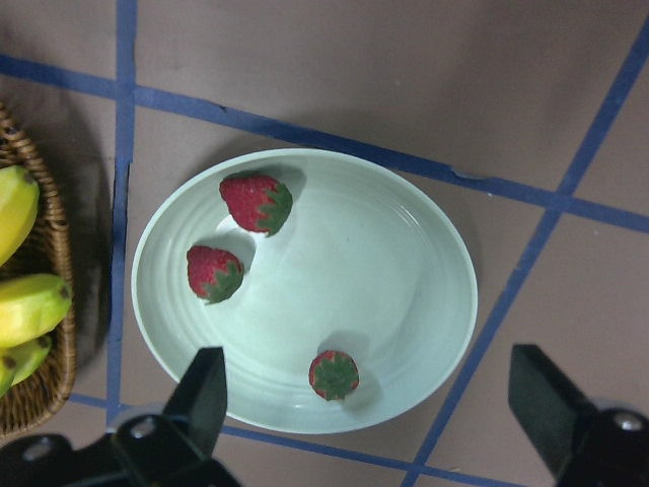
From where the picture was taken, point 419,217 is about 25cm away.
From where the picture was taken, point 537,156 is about 25cm away.
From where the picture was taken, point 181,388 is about 12cm away.
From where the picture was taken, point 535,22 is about 22cm away.
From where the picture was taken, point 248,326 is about 30cm away.
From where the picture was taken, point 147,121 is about 25cm away.
